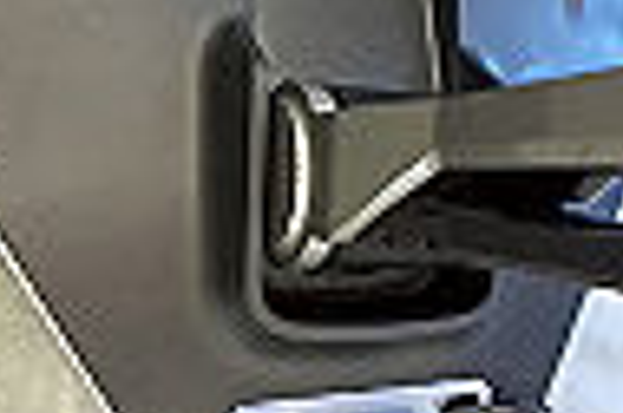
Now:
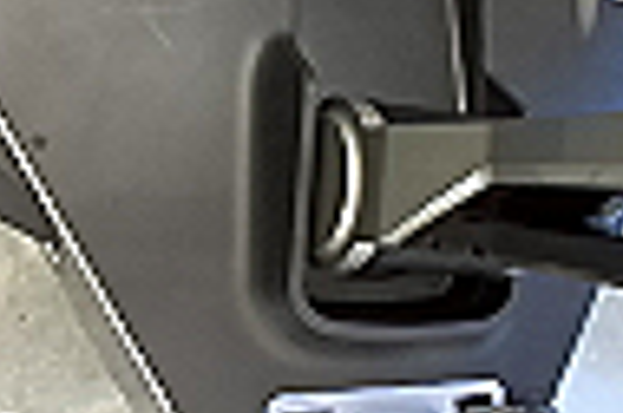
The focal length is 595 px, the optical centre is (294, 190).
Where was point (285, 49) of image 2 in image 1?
[236, 34]
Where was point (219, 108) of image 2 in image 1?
[164, 100]
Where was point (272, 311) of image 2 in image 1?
[228, 316]
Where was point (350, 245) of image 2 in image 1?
[304, 243]
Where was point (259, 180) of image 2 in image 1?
[210, 176]
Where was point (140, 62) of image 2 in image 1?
[76, 54]
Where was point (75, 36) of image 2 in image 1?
[2, 29]
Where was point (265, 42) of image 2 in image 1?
[213, 28]
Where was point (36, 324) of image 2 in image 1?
[12, 331]
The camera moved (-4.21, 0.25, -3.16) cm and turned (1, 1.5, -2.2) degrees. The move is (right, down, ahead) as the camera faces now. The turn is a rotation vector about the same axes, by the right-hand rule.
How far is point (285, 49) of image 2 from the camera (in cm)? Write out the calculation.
Match in image 1: (236, 34)
Lens distortion: small
Corrected for the turn = (236, 34) rotated by (-1, -1.5, 2.2) degrees = (226, 42)
Shift in x = 226 - 285 = -59 px
Pixels from centre = 226 - 294 = -68 px
Depth = (focal length * move right - pixels from centre * move ahead) / shift = (595 * (-4.21) - (-68) * (-3.16)) / (-59) = (-2504.95 - 214.88) / (-59) = -2719.83 / (-59) = 46.1 cm
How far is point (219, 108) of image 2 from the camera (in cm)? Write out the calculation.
Match in image 1: (164, 100)
Lens distortion: small
Corrected for the turn = (164, 100) rotated by (-1, -1.5, 2.2) degrees = (151, 105)
Shift in x = 151 - 219 = -68 px
Pixels from centre = 151 - 294 = -143 px
Depth = (focal length * move right - pixels from centre * move ahead) / shift = (595 * (-4.21) - (-143) * (-3.16)) / (-68) = (-2504.95 - 451.88) / (-68) = -2956.83 / (-68) = 43.5 cm
